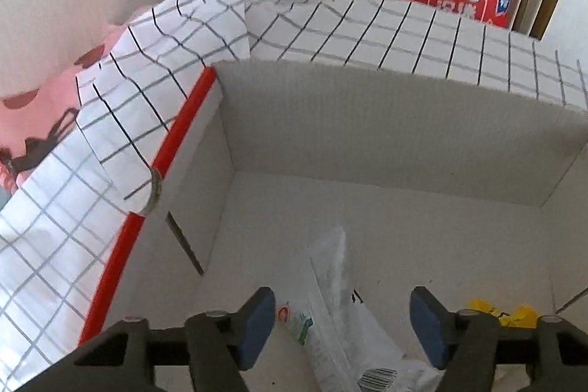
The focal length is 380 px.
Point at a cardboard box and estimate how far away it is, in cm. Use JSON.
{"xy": [462, 191], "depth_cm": 25.8}
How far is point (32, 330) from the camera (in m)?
0.17
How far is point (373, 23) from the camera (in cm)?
39.7
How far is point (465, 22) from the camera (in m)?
0.41
